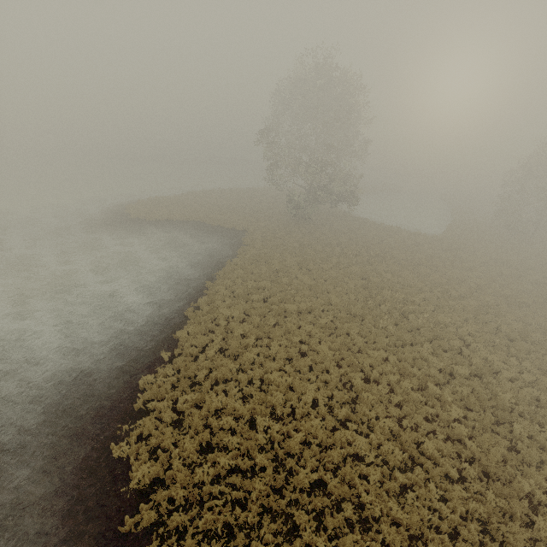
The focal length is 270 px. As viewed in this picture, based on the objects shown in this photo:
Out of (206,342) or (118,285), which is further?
(118,285)

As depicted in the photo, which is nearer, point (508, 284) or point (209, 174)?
point (508, 284)

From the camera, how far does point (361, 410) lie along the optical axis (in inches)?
461

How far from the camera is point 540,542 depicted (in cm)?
811

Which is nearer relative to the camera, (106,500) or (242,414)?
(106,500)

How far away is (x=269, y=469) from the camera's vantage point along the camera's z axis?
904 cm

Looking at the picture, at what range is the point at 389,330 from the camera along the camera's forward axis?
16.6 metres

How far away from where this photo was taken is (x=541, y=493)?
30.2 ft

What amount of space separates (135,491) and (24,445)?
457cm

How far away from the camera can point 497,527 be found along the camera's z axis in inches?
323

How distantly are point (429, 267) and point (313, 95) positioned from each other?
73.7ft

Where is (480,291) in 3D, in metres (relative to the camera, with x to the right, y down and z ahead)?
(16.52, 1.46, 21.80)

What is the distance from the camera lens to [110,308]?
665 inches

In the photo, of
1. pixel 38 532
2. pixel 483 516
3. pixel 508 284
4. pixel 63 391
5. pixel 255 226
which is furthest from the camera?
pixel 255 226

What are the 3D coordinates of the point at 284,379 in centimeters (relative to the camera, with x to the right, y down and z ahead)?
(48, 476, 1223)

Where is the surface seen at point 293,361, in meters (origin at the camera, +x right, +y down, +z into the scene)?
(1.01, 4.43, 13.71)

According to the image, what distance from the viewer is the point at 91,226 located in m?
28.9

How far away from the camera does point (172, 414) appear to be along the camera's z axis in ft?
35.9

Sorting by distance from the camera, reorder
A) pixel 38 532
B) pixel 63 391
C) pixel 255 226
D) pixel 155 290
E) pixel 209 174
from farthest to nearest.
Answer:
pixel 209 174 → pixel 255 226 → pixel 155 290 → pixel 63 391 → pixel 38 532

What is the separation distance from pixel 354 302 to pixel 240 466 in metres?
12.5
